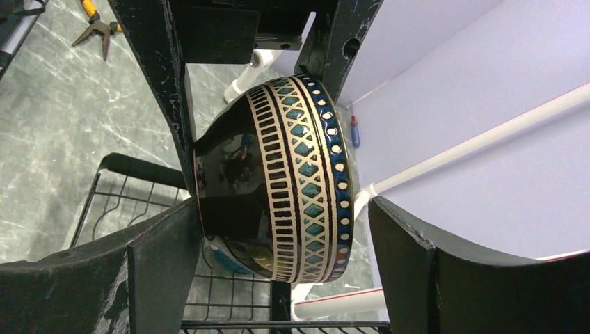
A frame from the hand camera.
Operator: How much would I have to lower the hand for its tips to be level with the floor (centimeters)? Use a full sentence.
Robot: To bring its tips level with the floor, the hand must descend 34.4 centimeters.
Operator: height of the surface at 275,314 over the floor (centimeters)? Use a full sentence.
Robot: Measured up from the floor, the surface at 275,314 is at 3.9 centimeters.
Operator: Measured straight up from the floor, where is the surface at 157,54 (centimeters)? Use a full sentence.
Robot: Relative to the floor, the height of the surface at 157,54 is 35.8 centimeters.
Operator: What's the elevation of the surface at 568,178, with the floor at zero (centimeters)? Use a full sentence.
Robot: The surface at 568,178 is 40.1 centimeters above the floor.
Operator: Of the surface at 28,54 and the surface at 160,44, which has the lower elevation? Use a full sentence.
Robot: Of the surface at 28,54 and the surface at 160,44, the surface at 28,54 is lower.
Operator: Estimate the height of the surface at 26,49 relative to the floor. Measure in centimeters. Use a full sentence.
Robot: Relative to the floor, the height of the surface at 26,49 is 0.0 centimeters.
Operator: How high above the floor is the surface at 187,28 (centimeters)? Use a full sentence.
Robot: Relative to the floor, the height of the surface at 187,28 is 34.7 centimeters.
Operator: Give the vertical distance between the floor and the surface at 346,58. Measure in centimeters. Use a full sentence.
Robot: Measured up from the floor, the surface at 346,58 is at 39.5 centimeters.
